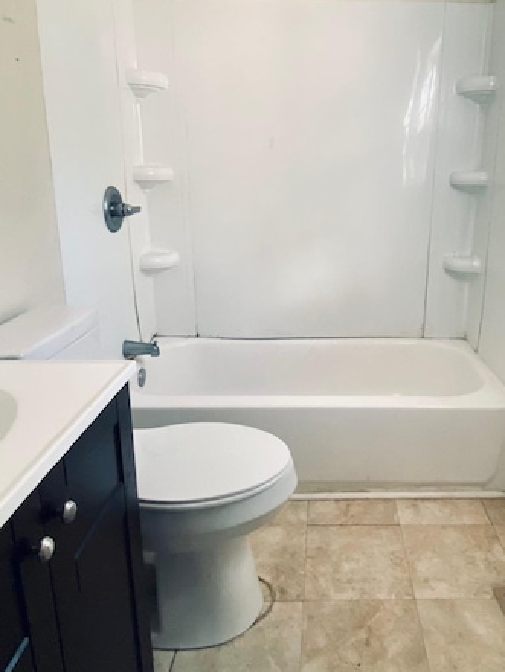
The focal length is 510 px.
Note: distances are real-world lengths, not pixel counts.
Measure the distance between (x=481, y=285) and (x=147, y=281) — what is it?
1.54m

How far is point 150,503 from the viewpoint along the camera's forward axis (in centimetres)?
121

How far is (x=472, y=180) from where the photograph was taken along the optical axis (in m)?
2.09

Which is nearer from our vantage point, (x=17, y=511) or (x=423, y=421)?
(x=17, y=511)

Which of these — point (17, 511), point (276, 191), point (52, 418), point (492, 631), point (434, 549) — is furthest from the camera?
point (276, 191)

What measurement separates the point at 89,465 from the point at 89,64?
155 cm

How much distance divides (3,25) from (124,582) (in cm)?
133

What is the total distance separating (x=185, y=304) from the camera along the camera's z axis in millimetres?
2556

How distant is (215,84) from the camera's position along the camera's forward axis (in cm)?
223

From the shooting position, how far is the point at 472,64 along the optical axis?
2053mm

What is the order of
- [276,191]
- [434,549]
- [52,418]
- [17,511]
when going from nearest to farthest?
[17,511] < [52,418] < [434,549] < [276,191]

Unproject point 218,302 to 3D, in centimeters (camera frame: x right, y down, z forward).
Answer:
(-14, -18, 253)

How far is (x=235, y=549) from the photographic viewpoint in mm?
1412

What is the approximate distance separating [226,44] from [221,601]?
2.10m

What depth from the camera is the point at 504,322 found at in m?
1.93

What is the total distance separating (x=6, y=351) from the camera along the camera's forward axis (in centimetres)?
117

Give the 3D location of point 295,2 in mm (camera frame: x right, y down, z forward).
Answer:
(193, -1443, 2082)

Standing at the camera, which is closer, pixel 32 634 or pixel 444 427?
pixel 32 634

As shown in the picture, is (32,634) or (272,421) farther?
(272,421)

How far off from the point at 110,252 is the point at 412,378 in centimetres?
147

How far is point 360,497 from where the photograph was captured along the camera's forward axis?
6.42 ft

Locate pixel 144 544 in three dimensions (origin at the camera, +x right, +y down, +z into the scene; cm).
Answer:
(-22, 45, 122)

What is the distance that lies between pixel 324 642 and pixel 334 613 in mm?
95
